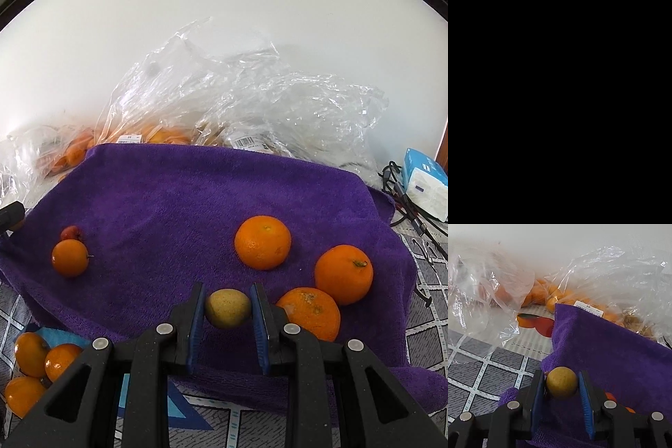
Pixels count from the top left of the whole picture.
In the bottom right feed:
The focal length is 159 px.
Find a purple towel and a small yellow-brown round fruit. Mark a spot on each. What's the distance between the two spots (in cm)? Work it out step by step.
Purple towel: pixel (628, 359), depth: about 24.9 cm
Small yellow-brown round fruit: pixel (562, 382), depth: about 10.6 cm
Offset in the image plane: about 11.4 cm
Depth offset = 24.9 - 10.6 = 14.3 cm
Total distance = sqrt(offset in the image plane^2 + depth offset^2) = sqrt(11.4^2 + 14.3^2) = 18.3 cm
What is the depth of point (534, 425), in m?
0.069
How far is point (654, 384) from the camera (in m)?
0.218
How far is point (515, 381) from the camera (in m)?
0.161
